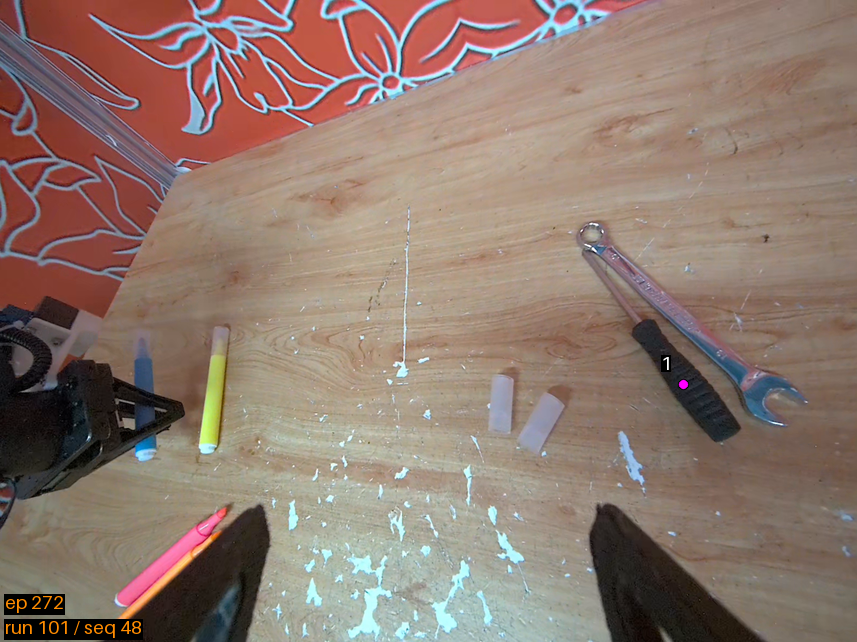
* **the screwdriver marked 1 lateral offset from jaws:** Right: 14.6 cm
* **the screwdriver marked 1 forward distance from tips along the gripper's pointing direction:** 10.6 cm
